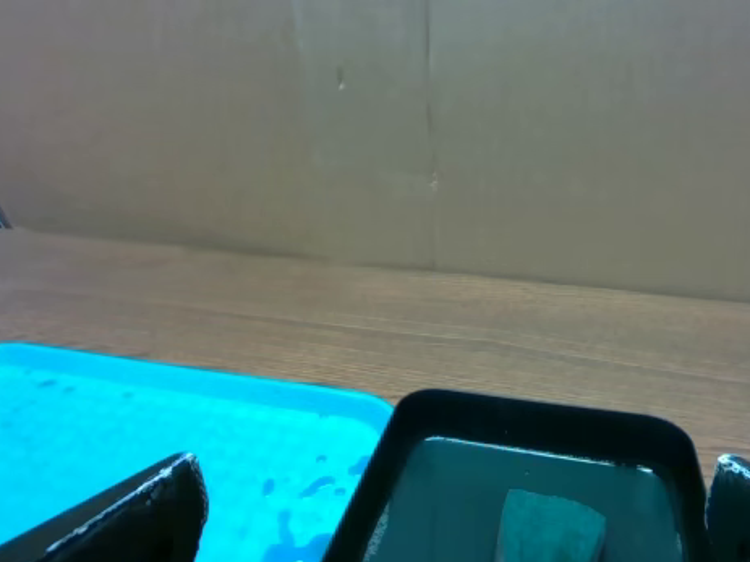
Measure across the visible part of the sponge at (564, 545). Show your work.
Real span ≈ 5.0 cm
Endpoints: (499, 535), (600, 551)
Apparent span = √((600 - 499)² + (551 - 535)²) = 102 px
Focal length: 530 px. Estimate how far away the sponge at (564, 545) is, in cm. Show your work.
Distance = focal length · real span / apparent span = 530 · 5.0 / 102 = 26.0 cm
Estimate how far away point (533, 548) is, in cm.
25.7
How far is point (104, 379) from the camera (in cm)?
43.7
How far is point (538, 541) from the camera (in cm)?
26.0
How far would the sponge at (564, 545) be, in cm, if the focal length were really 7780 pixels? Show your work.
Distance = focal length · real span / apparent span = 7780 · 5.0 / 102 = 381.4 cm
